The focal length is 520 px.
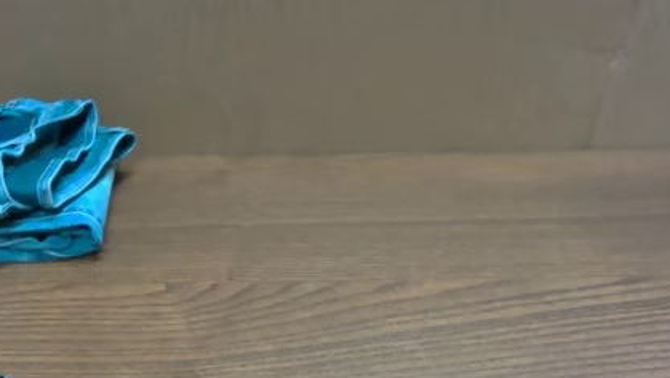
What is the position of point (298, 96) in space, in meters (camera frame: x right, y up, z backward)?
(-0.043, 0.102, -0.588)

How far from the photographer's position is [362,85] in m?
0.591

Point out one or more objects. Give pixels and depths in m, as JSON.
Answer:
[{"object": "brown cardboard wall", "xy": [271, 31], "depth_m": 0.550}]

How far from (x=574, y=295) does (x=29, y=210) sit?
0.428 m

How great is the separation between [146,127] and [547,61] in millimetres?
451

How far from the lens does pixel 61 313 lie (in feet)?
1.149

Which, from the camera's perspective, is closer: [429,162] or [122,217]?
[122,217]

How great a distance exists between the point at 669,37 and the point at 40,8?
66.3 cm

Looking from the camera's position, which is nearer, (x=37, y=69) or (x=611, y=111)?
(x=37, y=69)

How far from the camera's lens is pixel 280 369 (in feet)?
1.040

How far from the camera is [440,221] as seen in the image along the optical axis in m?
0.492

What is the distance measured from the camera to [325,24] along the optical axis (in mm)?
554

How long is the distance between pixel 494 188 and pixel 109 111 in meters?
0.428

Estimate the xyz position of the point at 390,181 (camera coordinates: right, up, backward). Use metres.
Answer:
(0.057, 0.007, -0.561)

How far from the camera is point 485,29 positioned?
57.8cm

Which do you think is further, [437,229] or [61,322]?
[437,229]

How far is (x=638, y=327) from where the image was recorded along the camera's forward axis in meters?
0.372

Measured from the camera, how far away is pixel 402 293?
392mm
